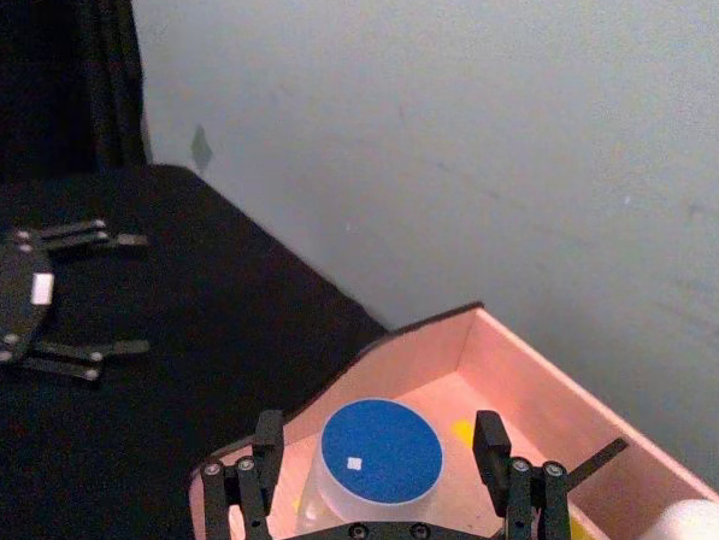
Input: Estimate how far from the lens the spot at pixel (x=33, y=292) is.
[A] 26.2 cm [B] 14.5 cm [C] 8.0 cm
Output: A
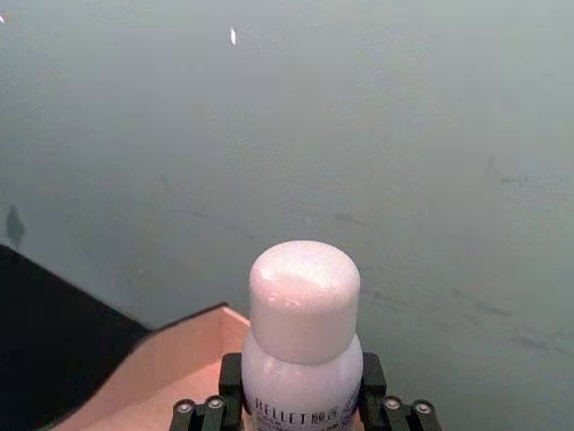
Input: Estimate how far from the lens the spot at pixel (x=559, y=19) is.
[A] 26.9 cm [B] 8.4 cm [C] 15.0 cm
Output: A
